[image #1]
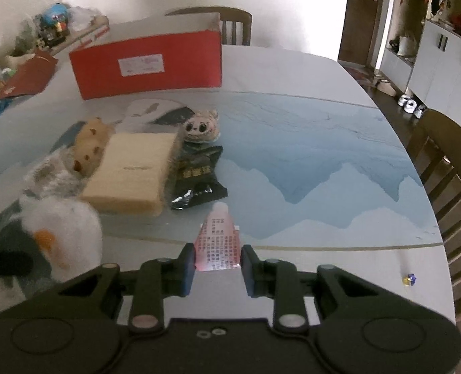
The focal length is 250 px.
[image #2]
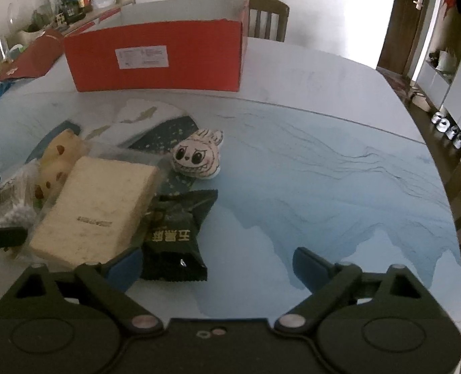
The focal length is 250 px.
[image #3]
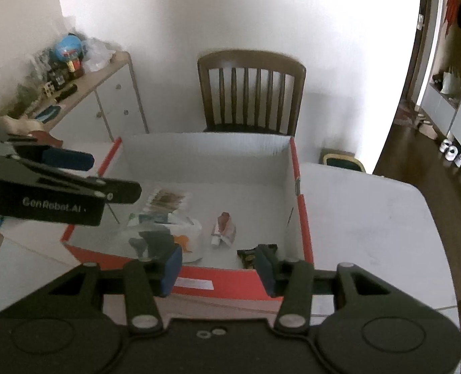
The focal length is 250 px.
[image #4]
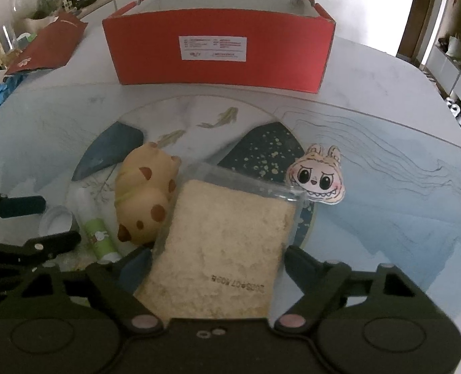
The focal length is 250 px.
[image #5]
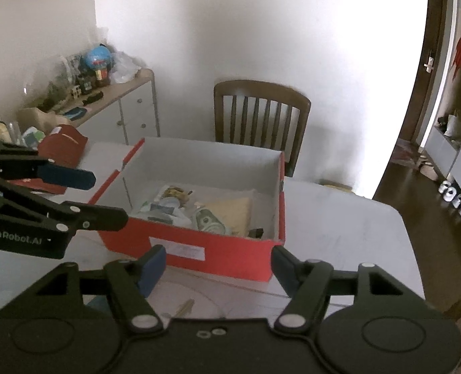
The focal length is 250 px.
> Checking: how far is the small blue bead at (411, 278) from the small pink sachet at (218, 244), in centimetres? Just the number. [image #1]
19.2
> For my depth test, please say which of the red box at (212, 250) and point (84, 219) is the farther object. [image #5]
red box at (212, 250)
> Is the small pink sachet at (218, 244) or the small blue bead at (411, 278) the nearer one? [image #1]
small pink sachet
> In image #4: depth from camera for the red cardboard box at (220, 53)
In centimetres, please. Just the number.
26.0
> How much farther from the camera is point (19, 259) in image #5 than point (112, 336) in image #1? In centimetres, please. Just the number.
28.7
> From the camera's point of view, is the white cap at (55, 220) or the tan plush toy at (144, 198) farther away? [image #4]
white cap
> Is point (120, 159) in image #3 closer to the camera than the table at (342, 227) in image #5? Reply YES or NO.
YES.
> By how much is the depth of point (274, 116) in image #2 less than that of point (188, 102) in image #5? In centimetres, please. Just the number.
89.3
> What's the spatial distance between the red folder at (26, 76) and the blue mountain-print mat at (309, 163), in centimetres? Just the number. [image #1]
75.3
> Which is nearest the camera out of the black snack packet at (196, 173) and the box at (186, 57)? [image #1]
black snack packet
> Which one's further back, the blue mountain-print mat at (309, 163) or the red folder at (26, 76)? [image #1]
red folder
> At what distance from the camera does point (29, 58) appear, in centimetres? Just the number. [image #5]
65.4
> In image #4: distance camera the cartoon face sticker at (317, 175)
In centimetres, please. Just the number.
19.1
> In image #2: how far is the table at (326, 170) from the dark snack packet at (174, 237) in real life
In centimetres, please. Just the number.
17.3
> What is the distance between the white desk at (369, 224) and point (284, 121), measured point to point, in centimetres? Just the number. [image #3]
78.1
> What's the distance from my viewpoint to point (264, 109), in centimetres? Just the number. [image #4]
27.7
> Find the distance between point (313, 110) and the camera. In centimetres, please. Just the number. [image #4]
27.8
